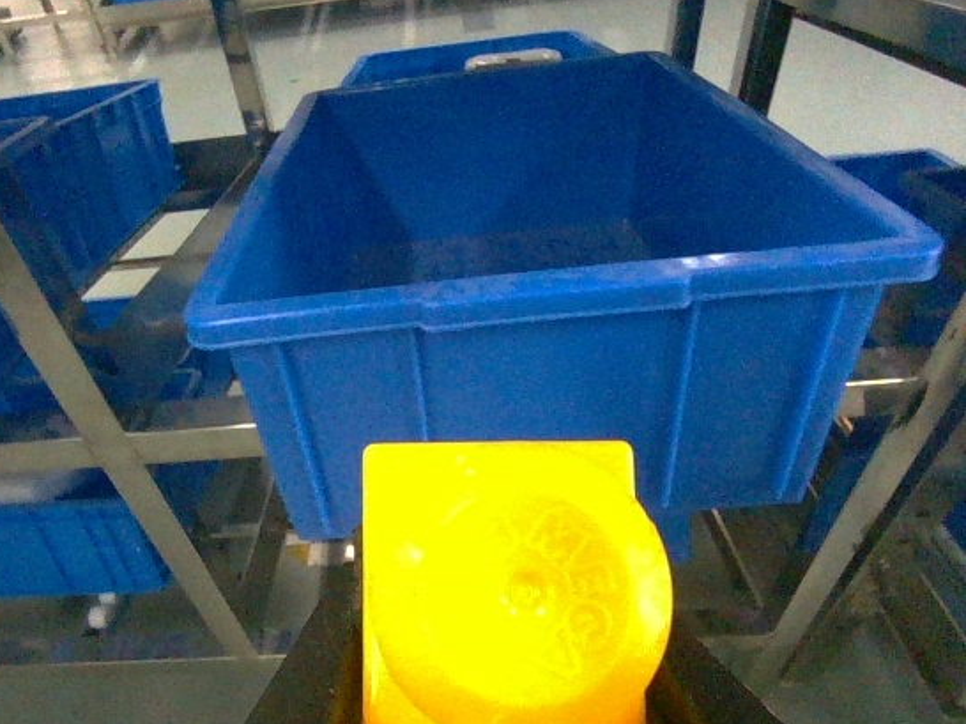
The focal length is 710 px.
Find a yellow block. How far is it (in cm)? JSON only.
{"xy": [519, 576], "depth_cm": 6.8}
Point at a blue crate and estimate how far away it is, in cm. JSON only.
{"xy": [393, 66], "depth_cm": 106.4}
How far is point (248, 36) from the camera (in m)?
1.033
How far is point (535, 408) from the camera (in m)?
0.369
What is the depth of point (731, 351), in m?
0.347
